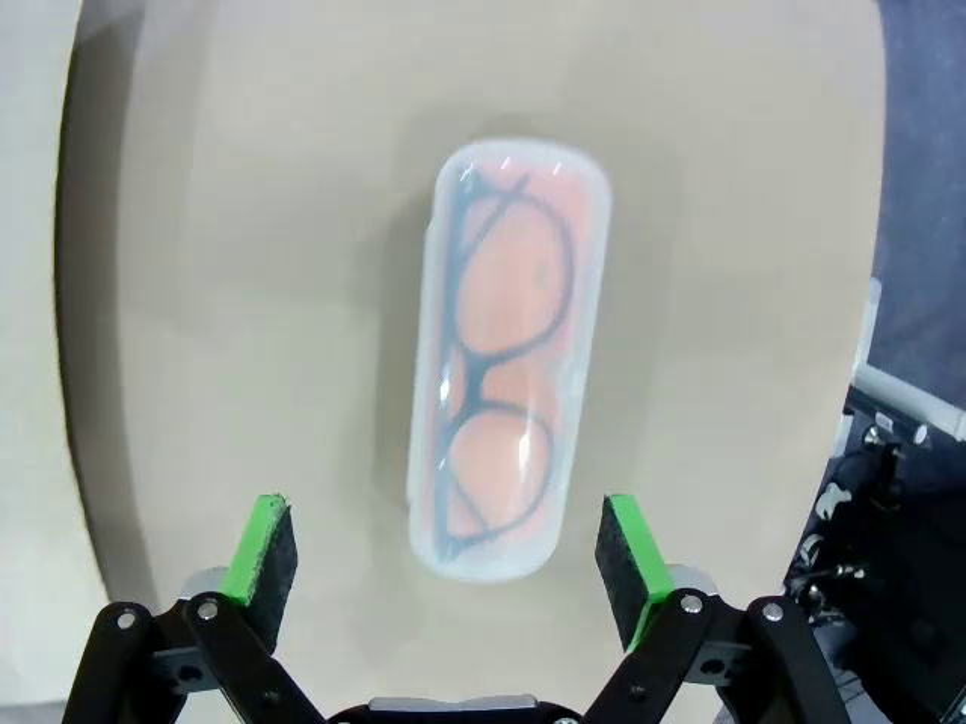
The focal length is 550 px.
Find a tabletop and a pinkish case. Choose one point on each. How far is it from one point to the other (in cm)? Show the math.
Tabletop: at (227, 227), depth ≈ 19.1 cm
Pinkish case: at (506, 355), depth ≈ 19.3 cm
Difference in the image plane ≈ 11.9 cm
Depth difference = 19.3 - 19.1 = 0.2 cm
Straight-line distance = sqrt(difference in the image plane^2 + depth difference^2) = sqrt(11.9^2 + 0.2^2) = 11.9 cm
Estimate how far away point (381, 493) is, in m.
0.229
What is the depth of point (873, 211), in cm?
21.6
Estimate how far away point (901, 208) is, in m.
1.140
